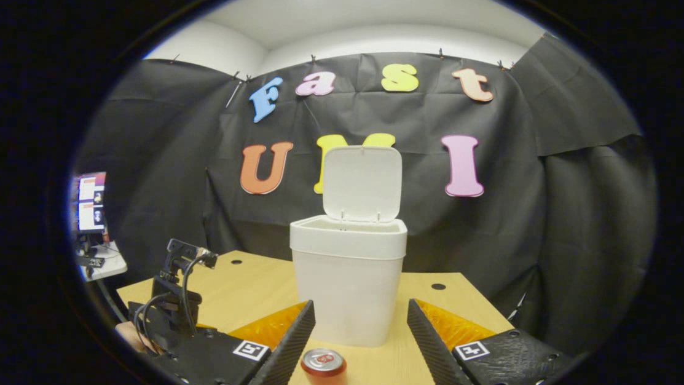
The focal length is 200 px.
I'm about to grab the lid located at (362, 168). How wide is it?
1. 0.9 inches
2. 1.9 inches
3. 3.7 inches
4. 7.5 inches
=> 4
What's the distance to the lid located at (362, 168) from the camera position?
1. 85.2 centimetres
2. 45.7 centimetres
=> 2
